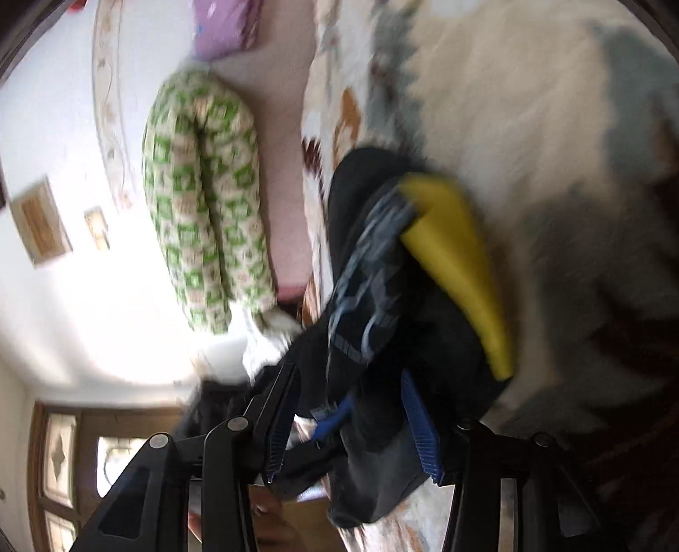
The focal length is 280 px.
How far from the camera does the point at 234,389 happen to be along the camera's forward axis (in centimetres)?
15.8

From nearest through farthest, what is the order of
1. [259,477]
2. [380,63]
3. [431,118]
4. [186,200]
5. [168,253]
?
[259,477]
[431,118]
[380,63]
[186,200]
[168,253]

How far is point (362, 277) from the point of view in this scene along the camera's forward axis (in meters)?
0.08

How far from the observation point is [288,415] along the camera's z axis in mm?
90

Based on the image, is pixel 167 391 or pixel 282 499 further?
pixel 167 391

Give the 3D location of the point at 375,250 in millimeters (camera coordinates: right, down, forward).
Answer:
(10, -7, 79)

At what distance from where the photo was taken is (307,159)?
0.42 m

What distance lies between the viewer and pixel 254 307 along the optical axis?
591 mm

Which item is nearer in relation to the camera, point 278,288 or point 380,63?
point 380,63

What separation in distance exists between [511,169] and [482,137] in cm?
1.8

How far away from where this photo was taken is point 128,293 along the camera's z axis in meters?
0.85

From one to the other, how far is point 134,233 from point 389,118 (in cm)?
91.3

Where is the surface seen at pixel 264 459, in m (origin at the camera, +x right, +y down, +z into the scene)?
(-0.021, 0.049, 0.061)

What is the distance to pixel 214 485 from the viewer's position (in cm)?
4.8

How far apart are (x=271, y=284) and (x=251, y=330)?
204mm

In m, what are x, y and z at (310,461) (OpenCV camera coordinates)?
(-0.026, 0.153, 0.191)

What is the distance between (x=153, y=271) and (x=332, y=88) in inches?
35.12

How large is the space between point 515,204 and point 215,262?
478 millimetres

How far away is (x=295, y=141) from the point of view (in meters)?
0.42

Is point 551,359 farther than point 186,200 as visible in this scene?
No

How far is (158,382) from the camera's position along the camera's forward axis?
124.5 centimetres

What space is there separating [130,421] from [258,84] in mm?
1803

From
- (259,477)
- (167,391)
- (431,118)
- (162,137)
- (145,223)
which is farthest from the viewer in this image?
(167,391)
